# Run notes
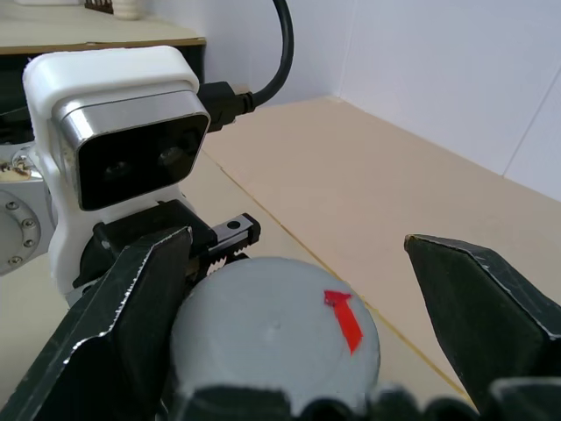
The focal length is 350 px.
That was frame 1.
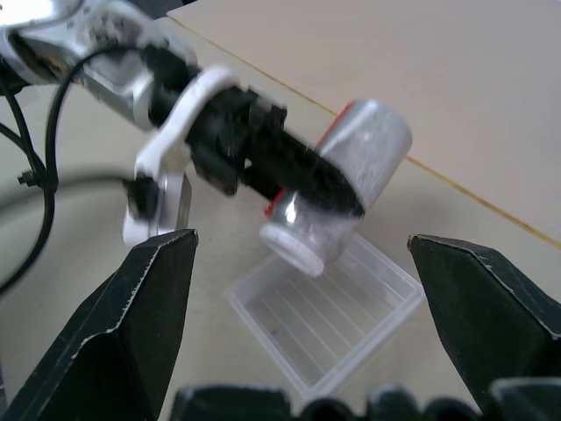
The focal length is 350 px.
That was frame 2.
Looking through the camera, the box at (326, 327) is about 26.2 cm away.
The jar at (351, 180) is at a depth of 21.0 cm.
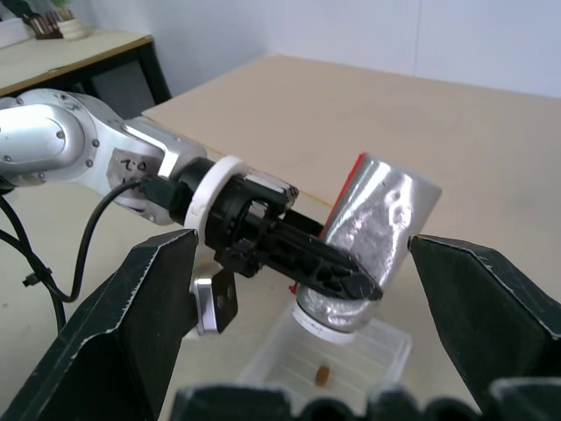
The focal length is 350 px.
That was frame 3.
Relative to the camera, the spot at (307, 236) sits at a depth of 20.1 cm.
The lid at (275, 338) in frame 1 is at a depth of 7.6 cm.
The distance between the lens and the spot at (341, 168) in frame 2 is 21.3 cm.
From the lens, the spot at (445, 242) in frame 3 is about 8.5 cm away.
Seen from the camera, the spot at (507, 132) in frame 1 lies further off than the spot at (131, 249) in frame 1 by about 50.1 cm.
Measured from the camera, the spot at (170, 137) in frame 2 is 19.2 cm away.
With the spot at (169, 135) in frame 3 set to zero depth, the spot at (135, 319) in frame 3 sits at -17.2 cm.
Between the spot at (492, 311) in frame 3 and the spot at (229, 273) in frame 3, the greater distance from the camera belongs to the spot at (229, 273) in frame 3.
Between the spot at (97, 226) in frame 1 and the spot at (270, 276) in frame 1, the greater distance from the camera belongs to the spot at (97, 226) in frame 1.
